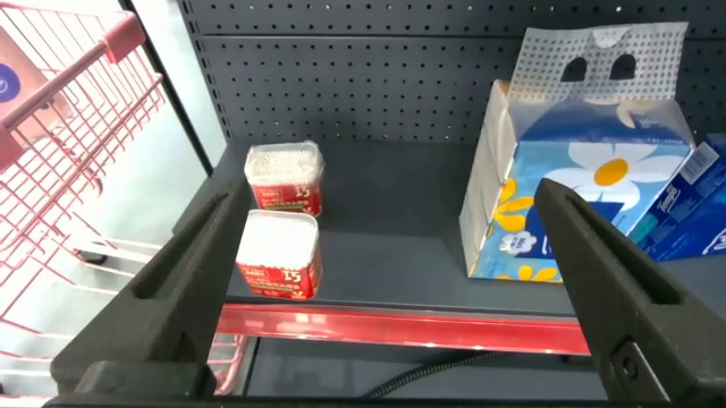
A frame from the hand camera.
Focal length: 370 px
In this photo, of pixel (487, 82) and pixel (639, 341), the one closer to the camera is pixel (639, 341).
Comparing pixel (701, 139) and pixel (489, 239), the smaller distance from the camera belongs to pixel (489, 239).
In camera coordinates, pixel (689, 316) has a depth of 0.076 m.
